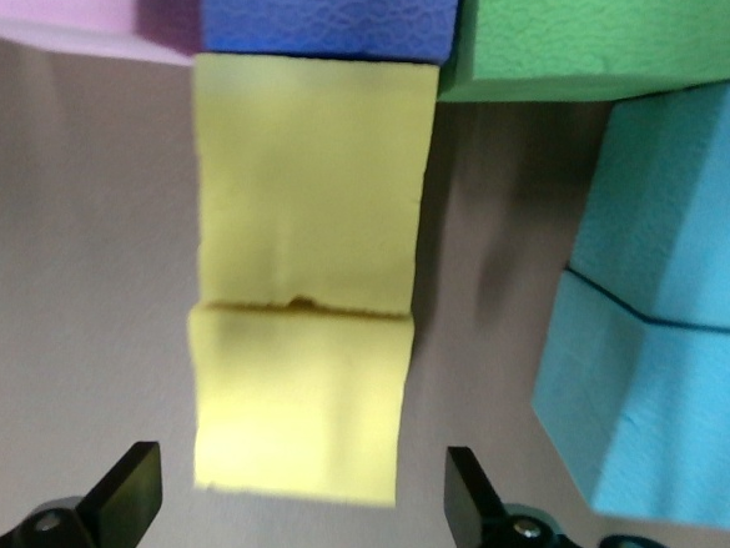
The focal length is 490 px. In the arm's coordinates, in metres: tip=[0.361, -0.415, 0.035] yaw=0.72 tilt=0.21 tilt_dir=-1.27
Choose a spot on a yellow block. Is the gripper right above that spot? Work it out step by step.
Yellow block: at (301, 386)
Spot straight below the gripper: (304, 471)
Offset right in the image ≈ 0.003 m
Offset up in the image ≈ 0.041 m
Image right, in the arm's axes = (cos(yaw), sin(yaw)) = (cos(0.72), sin(0.72)) = (0.752, 0.659)
Image up, in the arm's axes = (-sin(yaw), cos(yaw)) = (-0.659, 0.752)
Move = offset right × image right + offset up × image up = 0.003 × (0.752, 0.659) + 0.041 × (-0.659, 0.752) = (-0.025, 0.033) m
Target = tip + move = (0.361, -0.415) + (-0.025, 0.033) = (0.336, -0.382) m
Distance to move = √((-0.025)² + 0.033²) = 0.041 m
Lined up (within 0.02 m)? 0.041 ≥ 0.02, so no
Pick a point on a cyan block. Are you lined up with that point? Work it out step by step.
Cyan block: at (632, 396)
Spot straight below the gripper: (304, 471)
Offset right in the image ≈ 0.094 m
Offset up in the image ≈ 0.039 m
Image right, in the arm's axes = (cos(yaw), sin(yaw)) = (cos(0.72), sin(0.72)) = (0.752, 0.659)
Image up, in the arm's axes = (-sin(yaw), cos(yaw)) = (-0.659, 0.752)
Move = offset right × image right + offset up × image up = 0.094 × (0.752, 0.659) + 0.039 × (-0.659, 0.752) = (0.045, 0.091) m
Target = tip + move = (0.361, -0.415) + (0.045, 0.091) = (0.406, -0.324) m
Distance to move = √(0.045² + 0.091²) = 0.102 m
Lined up (within 0.02 m)? 0.102 ≥ 0.02, so no
